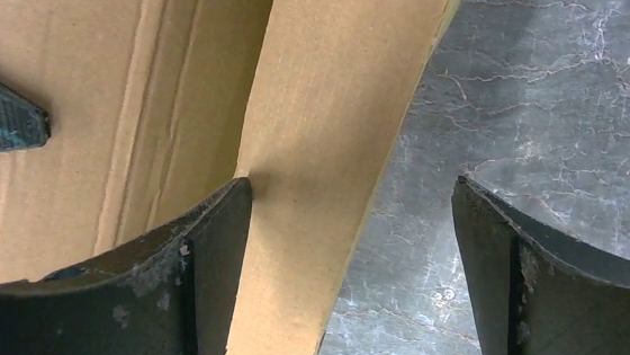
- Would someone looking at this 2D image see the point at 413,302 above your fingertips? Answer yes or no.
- No.
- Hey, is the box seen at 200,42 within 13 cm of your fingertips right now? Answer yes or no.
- Yes.
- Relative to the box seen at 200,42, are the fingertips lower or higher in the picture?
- Lower.
